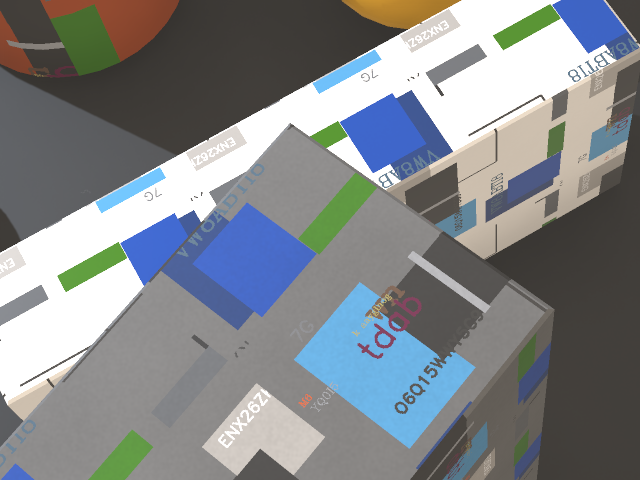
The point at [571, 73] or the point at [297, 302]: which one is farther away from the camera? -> point at [571, 73]
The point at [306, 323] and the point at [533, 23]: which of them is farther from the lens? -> point at [533, 23]
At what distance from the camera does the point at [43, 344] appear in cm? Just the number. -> 39.3
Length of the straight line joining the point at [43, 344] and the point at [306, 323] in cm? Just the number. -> 14.6
